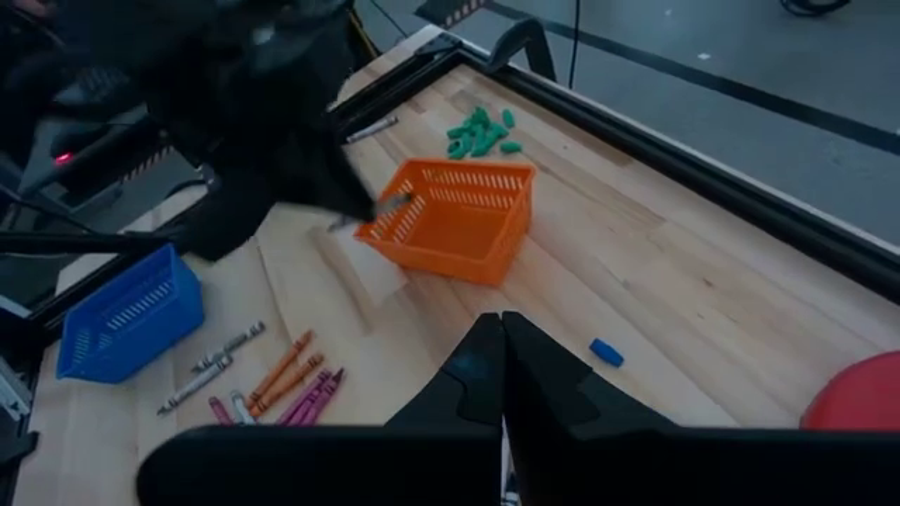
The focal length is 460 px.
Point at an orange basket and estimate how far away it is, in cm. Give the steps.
Location: (452, 236)
Opposite edges: (432, 271), (457, 161)
Size in the image = sqrt((457 - 432)^2 + (271 - 161)^2) = 113 px
Actual size ≈ 11.5 cm
Depth = focal length * actual size / size in the image = 460 * 11.5 / 113 = 46.8 cm
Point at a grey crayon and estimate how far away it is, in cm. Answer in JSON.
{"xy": [258, 329], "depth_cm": 49.4}
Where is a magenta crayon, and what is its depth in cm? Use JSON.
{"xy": [324, 377], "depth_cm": 41.8}
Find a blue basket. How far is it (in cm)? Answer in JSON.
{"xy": [148, 318], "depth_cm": 49.5}
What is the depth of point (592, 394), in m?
0.068
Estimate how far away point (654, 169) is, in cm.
43.6
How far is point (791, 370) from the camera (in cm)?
29.4
